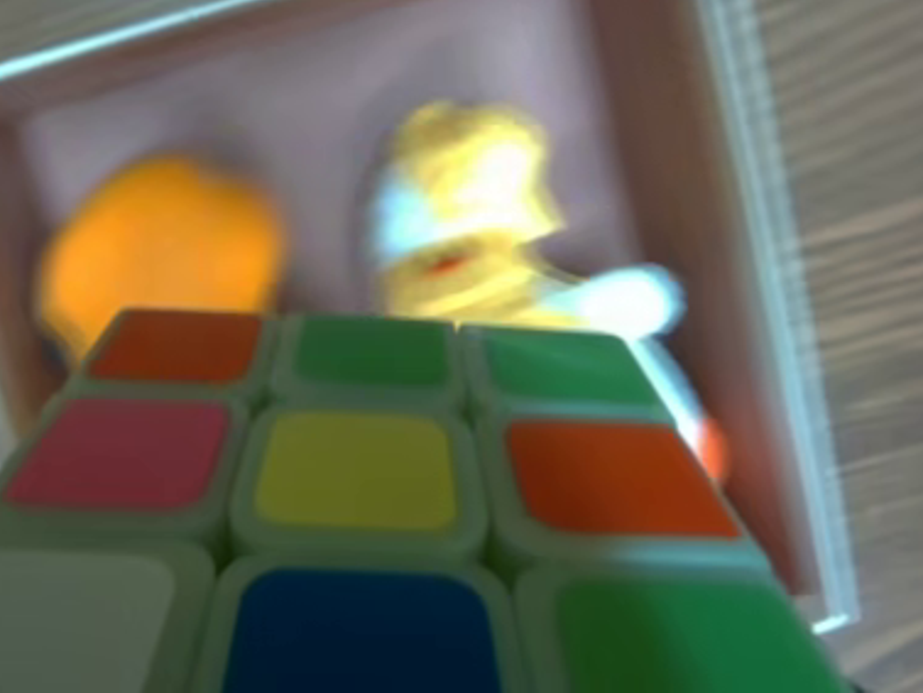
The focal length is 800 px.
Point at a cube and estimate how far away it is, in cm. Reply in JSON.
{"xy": [358, 483], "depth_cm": 6.7}
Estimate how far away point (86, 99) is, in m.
0.260
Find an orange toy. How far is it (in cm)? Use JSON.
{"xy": [167, 241], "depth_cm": 21.4}
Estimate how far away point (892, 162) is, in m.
0.280
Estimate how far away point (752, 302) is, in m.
0.207
